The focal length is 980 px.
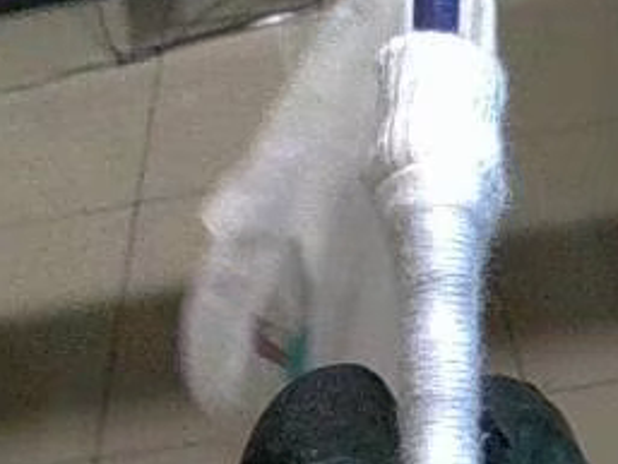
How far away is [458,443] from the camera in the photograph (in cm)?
7.1

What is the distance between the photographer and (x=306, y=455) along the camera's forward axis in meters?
0.070

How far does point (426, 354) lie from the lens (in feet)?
0.246

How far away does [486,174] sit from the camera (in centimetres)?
8.7

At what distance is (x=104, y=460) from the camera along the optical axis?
1.214m

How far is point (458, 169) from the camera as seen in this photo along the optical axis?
0.086m
